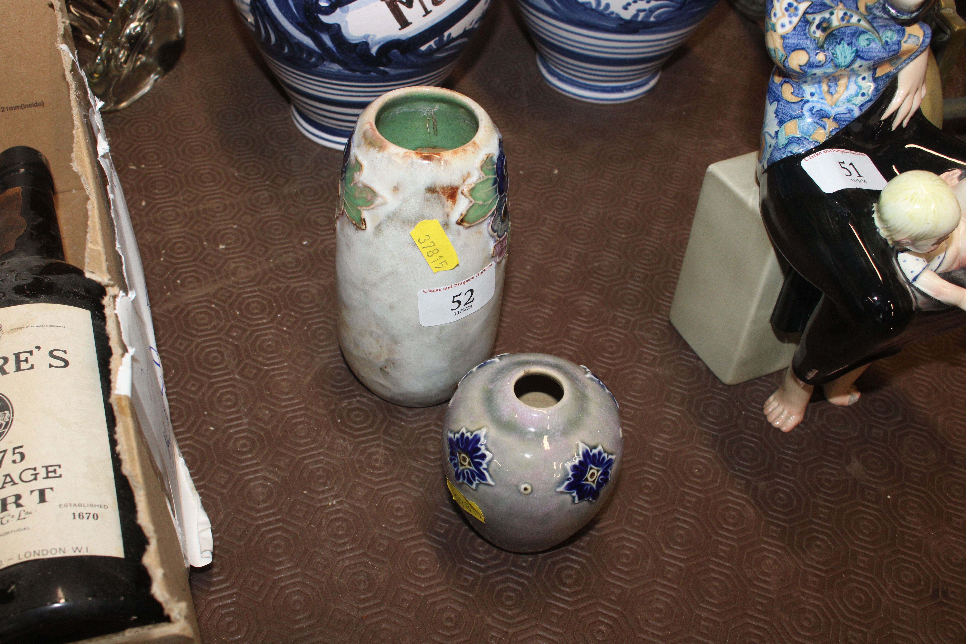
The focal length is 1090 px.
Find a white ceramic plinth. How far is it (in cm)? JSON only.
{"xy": [730, 278], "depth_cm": 61.0}
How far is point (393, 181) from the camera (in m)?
0.500
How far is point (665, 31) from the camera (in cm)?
74.9
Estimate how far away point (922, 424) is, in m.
0.632
